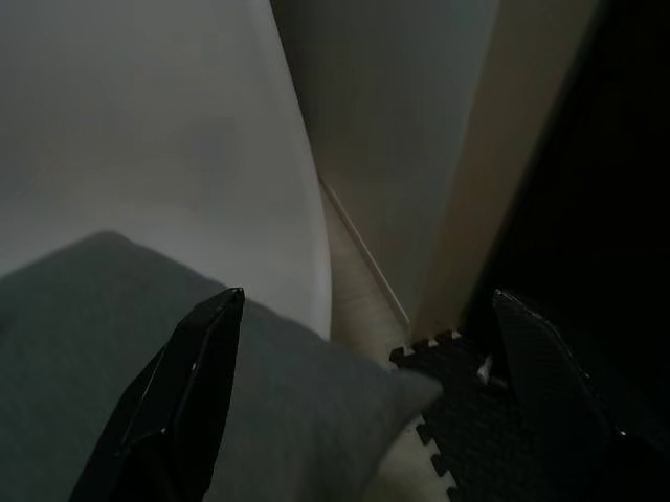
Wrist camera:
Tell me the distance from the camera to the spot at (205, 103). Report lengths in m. 0.429
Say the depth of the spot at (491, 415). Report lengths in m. 0.722
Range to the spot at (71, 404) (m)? 0.265
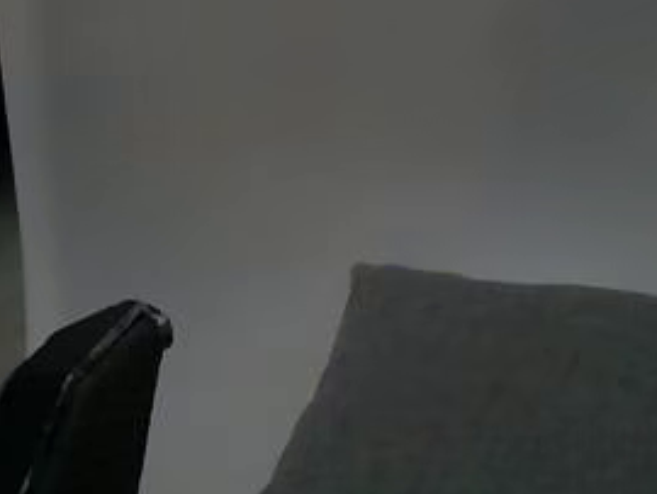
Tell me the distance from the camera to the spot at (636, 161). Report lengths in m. 0.455
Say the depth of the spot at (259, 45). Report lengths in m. 0.415
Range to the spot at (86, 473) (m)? 0.087
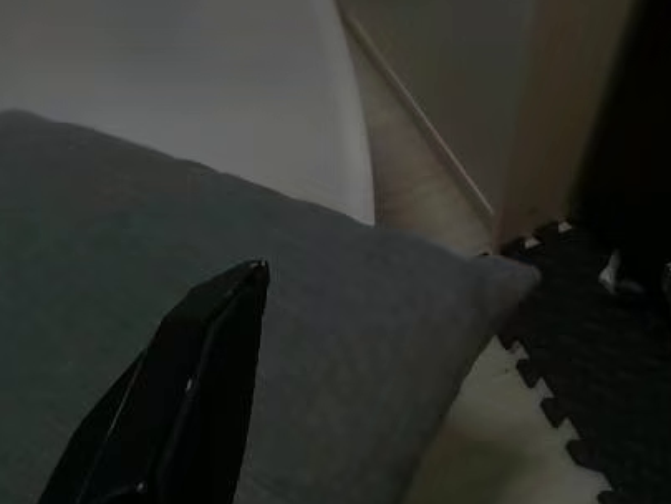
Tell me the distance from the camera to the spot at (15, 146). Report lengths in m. 0.421
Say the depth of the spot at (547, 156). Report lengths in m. 0.755
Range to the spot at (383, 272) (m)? 0.319
